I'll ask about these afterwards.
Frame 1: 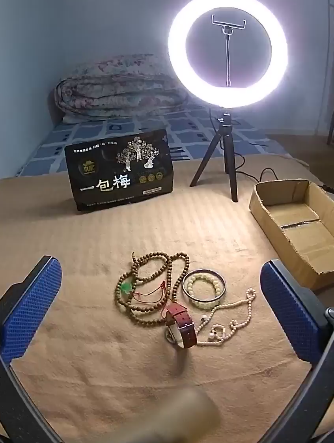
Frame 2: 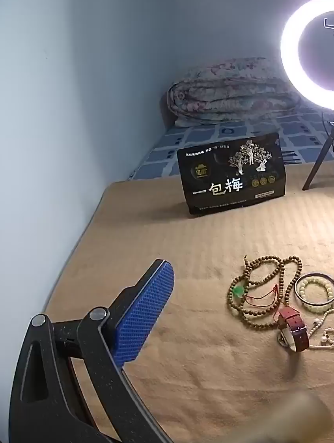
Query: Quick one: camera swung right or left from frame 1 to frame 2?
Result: left
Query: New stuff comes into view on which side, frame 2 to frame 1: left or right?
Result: right
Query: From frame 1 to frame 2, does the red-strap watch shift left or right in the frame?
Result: right
